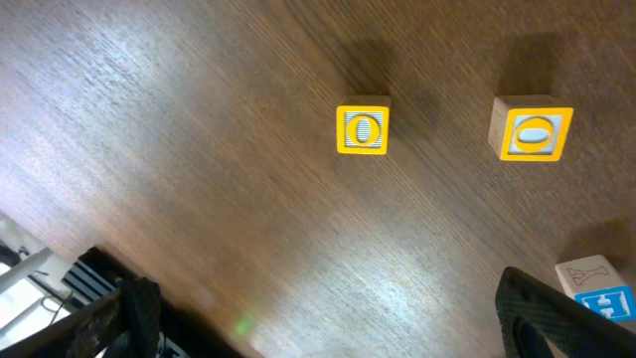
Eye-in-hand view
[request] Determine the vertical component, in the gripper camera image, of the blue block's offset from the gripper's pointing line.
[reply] 9.0 cm down.
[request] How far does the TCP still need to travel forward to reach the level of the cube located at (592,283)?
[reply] 8.9 cm.
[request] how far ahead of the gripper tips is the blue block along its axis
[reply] 8.1 cm.
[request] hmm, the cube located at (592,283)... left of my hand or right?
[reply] Right.
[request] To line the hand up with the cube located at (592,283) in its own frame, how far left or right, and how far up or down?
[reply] 18.2 cm right, 8.3 cm down.
